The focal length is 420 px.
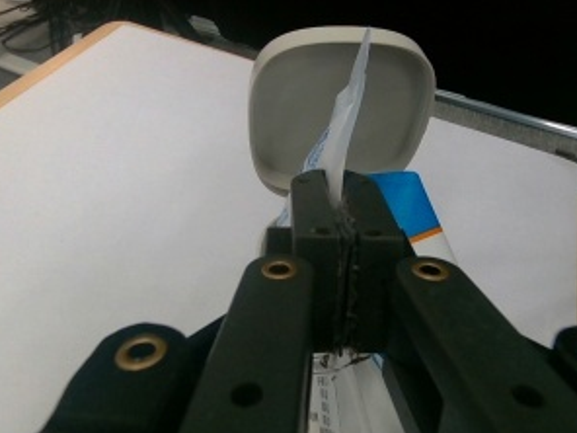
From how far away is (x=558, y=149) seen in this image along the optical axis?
1390 mm

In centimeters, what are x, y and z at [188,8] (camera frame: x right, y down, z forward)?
(-34.4, -71.5, 145.3)

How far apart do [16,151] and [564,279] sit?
44.7 cm

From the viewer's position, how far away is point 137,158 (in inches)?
14.01

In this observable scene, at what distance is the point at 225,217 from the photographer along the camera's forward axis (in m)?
0.322

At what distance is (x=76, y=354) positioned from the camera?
254 mm

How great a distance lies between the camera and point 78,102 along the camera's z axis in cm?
40.0

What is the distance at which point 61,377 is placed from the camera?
24.5 centimetres

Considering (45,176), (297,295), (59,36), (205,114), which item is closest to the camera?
(297,295)

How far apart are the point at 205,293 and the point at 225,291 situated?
0.013 meters

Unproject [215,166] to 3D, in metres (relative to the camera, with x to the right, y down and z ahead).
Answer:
(-0.061, -0.042, 0.355)

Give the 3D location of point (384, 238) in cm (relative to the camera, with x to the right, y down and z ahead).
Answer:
(2.0, 0.5, 8.7)

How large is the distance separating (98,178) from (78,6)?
5.305 feet

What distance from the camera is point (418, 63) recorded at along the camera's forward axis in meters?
0.155

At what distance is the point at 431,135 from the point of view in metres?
0.393

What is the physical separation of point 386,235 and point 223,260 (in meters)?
0.223

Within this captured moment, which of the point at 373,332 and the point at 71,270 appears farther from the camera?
the point at 71,270

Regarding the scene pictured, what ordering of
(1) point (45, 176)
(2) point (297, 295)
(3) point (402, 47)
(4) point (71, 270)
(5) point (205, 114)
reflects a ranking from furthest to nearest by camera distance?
(5) point (205, 114), (1) point (45, 176), (4) point (71, 270), (3) point (402, 47), (2) point (297, 295)

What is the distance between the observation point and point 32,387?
0.241m

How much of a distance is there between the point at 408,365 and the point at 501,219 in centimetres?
30.2

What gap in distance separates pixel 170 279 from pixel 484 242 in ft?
0.771

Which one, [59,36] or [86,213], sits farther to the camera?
[59,36]

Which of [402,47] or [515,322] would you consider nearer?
[402,47]
